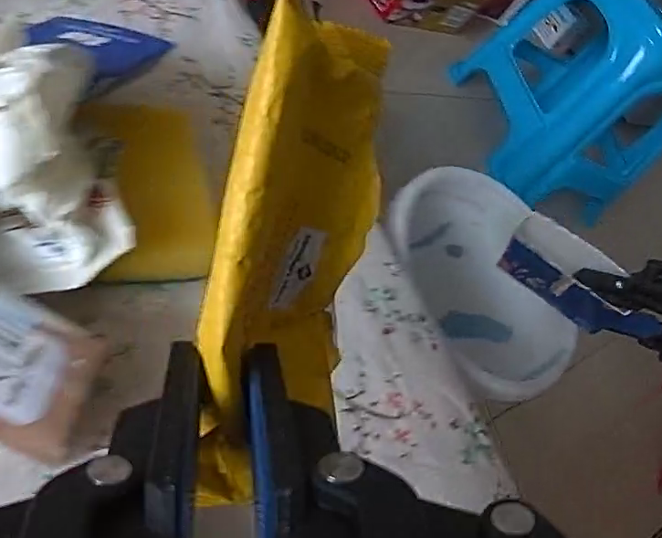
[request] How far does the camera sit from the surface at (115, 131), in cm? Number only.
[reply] 24
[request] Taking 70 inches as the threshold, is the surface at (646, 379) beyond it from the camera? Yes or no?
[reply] no
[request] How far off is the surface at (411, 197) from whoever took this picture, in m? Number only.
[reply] 0.40
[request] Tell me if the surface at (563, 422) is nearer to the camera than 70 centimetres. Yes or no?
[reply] no
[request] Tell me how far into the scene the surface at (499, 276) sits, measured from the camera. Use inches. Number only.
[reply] 20
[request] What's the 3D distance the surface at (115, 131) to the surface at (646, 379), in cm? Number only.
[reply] 120
